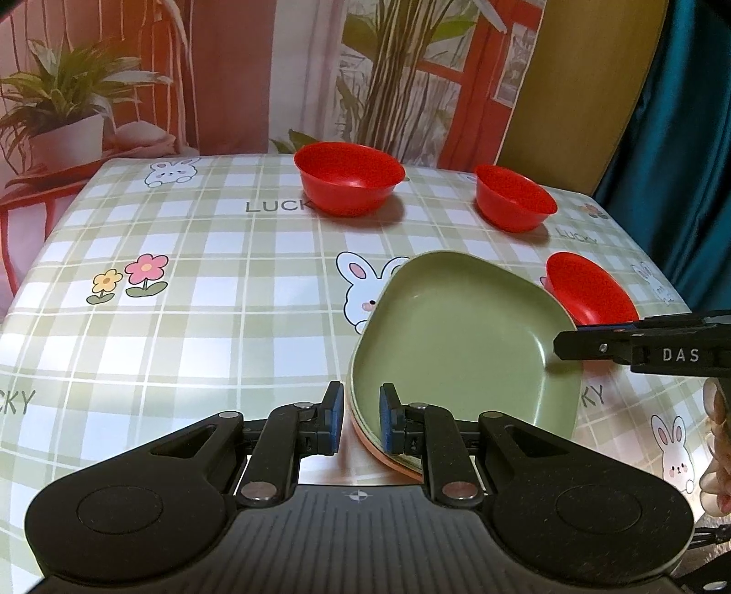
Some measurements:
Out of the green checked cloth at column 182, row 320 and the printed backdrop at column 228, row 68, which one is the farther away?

printed backdrop

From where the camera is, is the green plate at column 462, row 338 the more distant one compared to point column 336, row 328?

no

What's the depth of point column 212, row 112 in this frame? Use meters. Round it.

0.41

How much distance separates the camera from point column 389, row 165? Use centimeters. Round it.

36

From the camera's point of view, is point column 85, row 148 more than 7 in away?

yes

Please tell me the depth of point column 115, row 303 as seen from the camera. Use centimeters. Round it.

23

